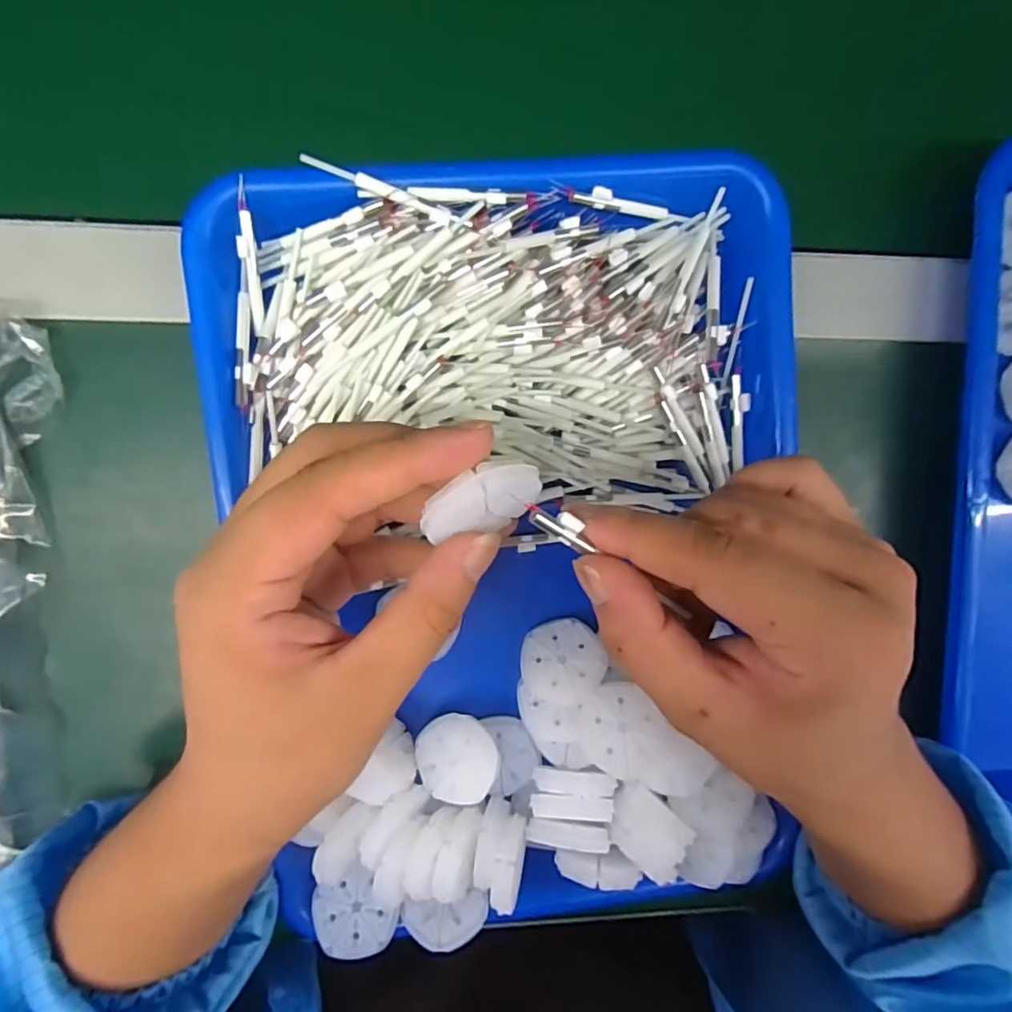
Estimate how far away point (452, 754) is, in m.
0.264
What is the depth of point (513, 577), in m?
0.240
